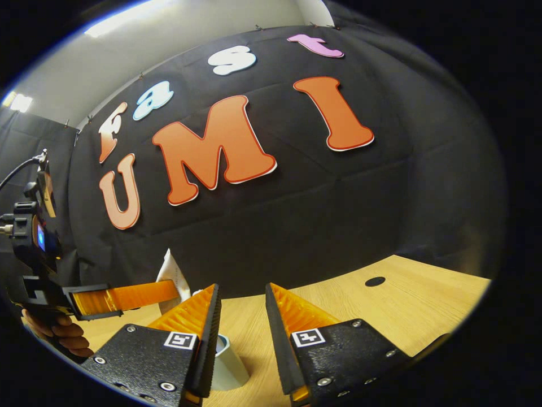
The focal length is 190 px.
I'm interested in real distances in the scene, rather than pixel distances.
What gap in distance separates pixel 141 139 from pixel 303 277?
2.672ft

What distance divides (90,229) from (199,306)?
92.9 cm

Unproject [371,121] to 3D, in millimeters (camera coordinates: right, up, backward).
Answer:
(324, 279, -436)

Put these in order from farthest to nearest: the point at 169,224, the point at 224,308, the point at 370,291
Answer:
the point at 169,224
the point at 224,308
the point at 370,291

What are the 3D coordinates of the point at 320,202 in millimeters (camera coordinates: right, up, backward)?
(137, 5, -479)

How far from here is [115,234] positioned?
590 mm

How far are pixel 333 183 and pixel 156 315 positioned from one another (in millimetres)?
718

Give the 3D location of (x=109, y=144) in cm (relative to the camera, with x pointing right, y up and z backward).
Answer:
(-78.4, 35.7, -58.1)

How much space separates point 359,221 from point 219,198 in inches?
16.19

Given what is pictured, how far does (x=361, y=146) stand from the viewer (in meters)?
0.449

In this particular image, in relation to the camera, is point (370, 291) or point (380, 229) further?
point (380, 229)

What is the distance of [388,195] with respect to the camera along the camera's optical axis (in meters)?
0.449

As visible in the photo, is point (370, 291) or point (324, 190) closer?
point (370, 291)

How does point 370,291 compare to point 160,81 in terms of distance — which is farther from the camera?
point 160,81

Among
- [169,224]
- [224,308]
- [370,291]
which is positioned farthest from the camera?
[169,224]

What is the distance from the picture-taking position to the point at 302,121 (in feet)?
1.532

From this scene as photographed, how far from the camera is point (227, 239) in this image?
51.7cm

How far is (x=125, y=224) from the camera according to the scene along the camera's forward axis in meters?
0.571

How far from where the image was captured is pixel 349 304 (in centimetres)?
29.9

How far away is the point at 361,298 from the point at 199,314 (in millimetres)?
358

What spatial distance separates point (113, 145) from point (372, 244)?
3.743 ft

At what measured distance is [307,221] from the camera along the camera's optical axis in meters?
0.487

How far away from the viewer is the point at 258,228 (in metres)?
0.504
